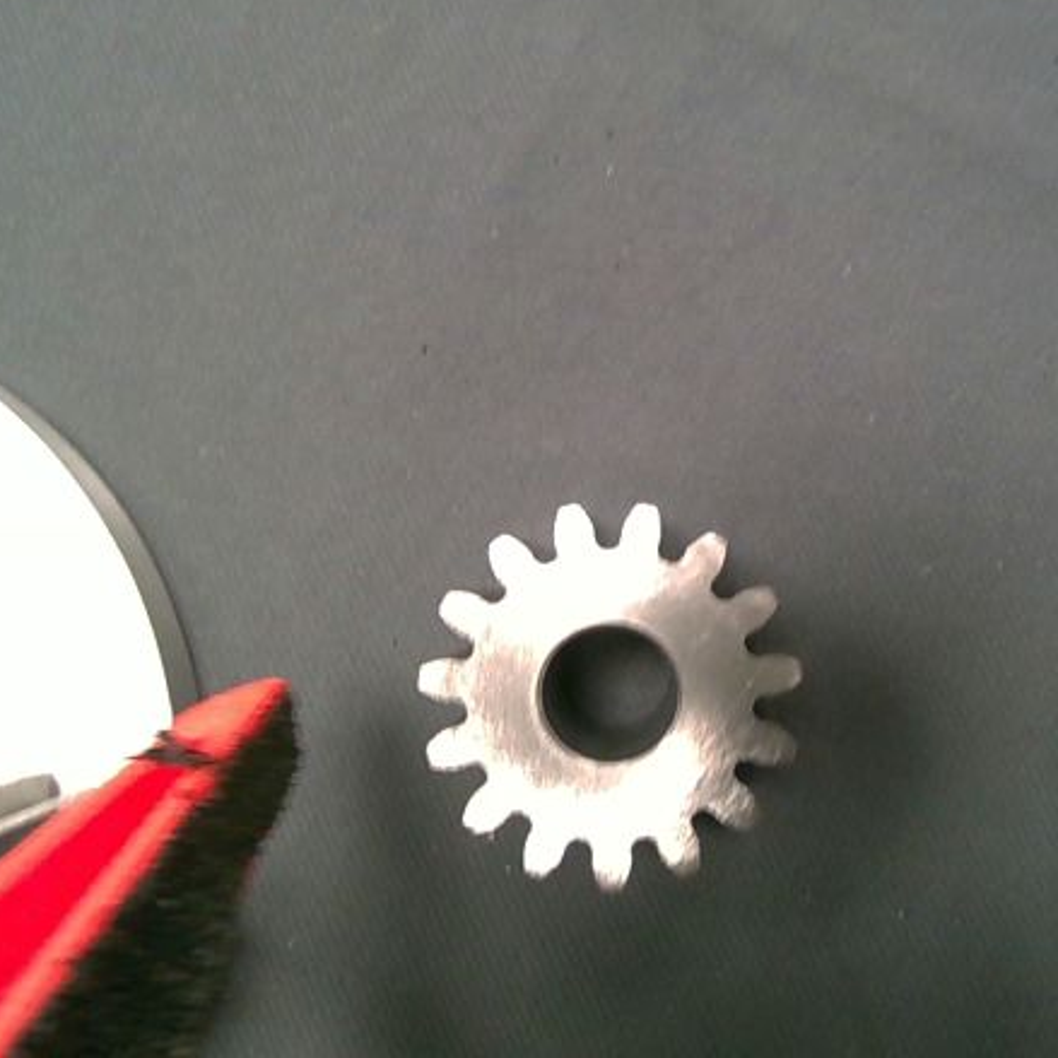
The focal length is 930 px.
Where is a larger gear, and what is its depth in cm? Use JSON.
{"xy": [608, 806], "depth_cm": 10.1}
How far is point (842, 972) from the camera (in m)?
0.124
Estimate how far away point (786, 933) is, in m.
0.124
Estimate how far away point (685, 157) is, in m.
0.133
